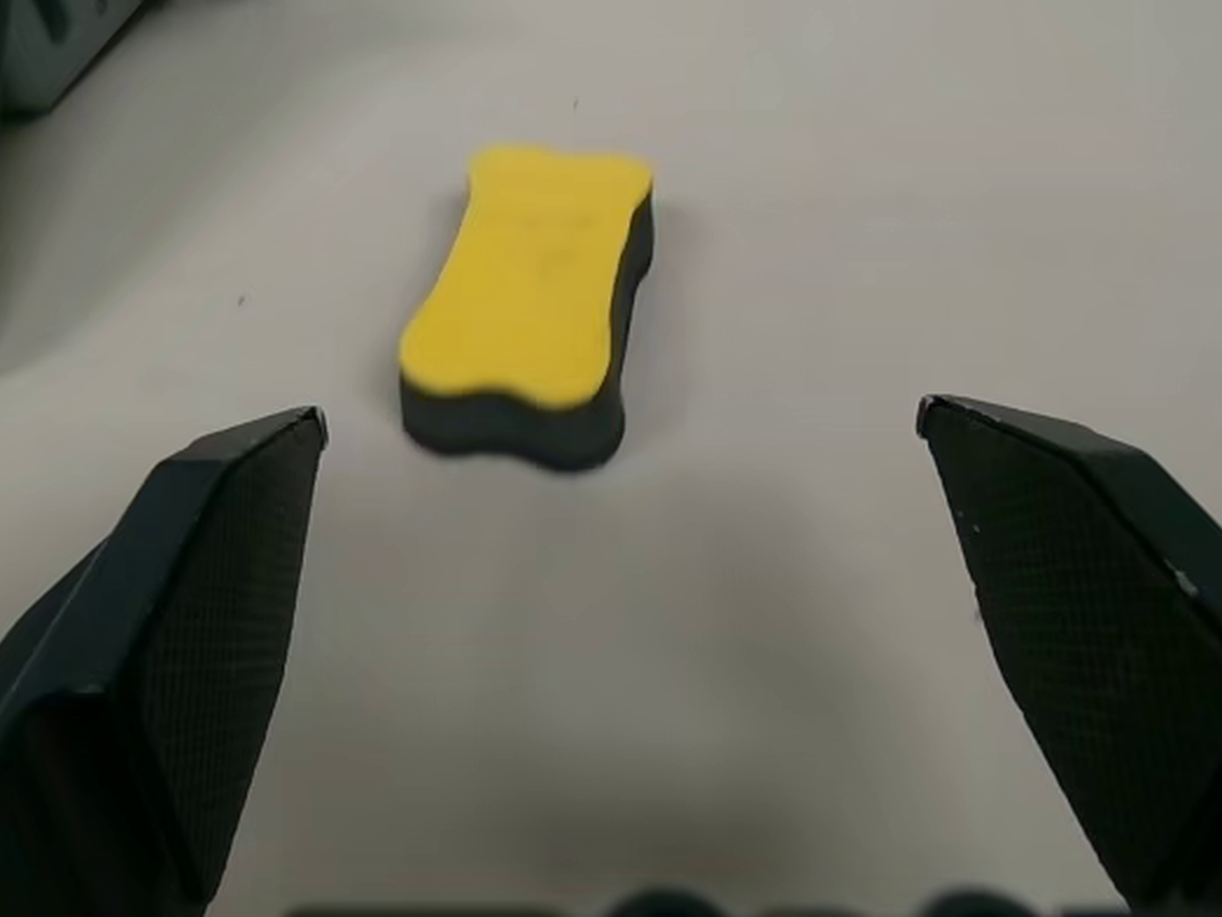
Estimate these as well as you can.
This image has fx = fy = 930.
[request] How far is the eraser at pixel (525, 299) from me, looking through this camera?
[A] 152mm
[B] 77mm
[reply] A
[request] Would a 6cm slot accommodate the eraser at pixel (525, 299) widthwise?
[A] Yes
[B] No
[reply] A
